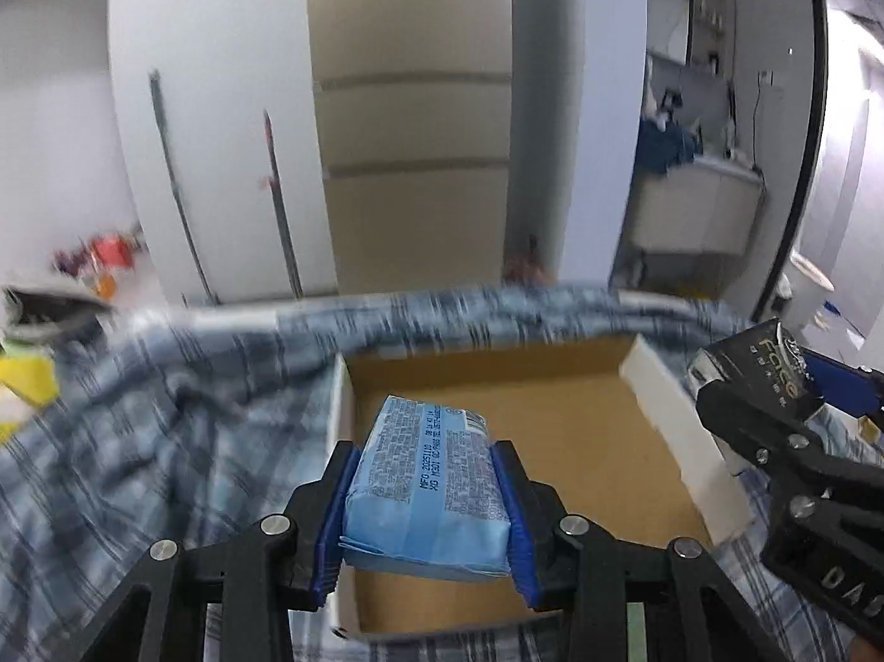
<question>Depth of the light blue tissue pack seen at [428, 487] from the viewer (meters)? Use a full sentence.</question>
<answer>In this image, the depth of the light blue tissue pack seen at [428, 487] is roughly 0.091 m.</answer>
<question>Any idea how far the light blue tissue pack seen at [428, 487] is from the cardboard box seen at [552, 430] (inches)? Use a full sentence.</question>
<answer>In the real scene, the light blue tissue pack seen at [428, 487] and the cardboard box seen at [552, 430] are separated by 7.9 in, point to point.</answer>
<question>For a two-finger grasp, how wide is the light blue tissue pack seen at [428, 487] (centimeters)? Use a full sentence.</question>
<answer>The light blue tissue pack seen at [428, 487] measures 3.8 cm across.</answer>
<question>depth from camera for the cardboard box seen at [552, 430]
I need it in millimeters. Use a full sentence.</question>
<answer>The camera sees the cardboard box seen at [552, 430] at a depth of 267 mm.</answer>
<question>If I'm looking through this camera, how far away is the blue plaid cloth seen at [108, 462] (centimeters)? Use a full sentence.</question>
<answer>The z-distance from the camera to the blue plaid cloth seen at [108, 462] is 20.0 cm.</answer>
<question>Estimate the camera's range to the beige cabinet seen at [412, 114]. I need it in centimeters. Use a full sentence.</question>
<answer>In this image, the depth of the beige cabinet seen at [412, 114] is roughly 87.1 cm.</answer>
